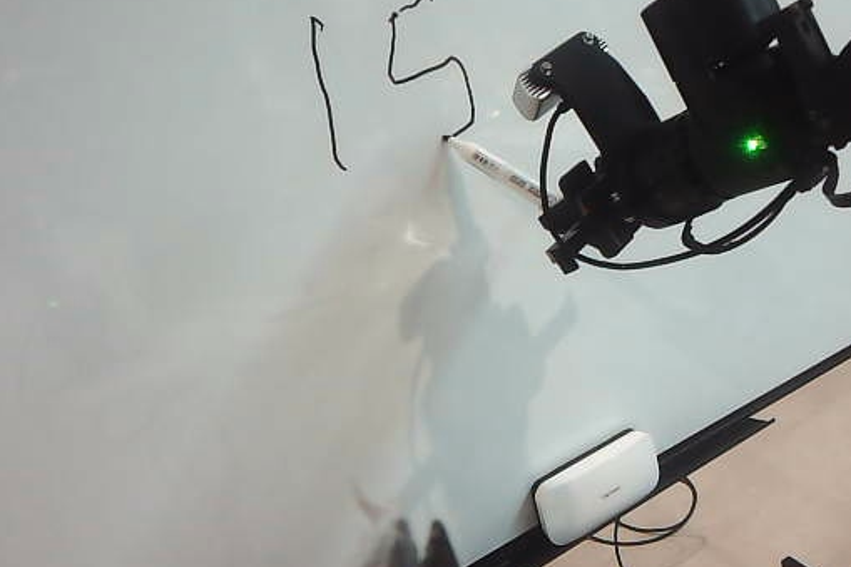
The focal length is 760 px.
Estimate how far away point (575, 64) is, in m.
0.448
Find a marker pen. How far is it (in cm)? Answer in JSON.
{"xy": [500, 174], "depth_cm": 60.1}
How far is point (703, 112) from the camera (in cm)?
38.4
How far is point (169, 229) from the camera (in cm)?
49.9
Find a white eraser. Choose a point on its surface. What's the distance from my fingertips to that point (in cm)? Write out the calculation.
Where the fingertips would meet: at (415, 548), depth ≈ 9.5 cm
White eraser: at (597, 485), depth ≈ 68.7 cm
Forward = object depth - fingertip depth = 68.7 - 9.5 = 59.2 cm
Right of the fingertips ≈ 10.7 cm
Down from the fingertips ≈ 18.0 cm
Straight-line distance = √(forward² + right² + down²) = √(59.2² + 10.7² + 18.0²) = 62.8 cm
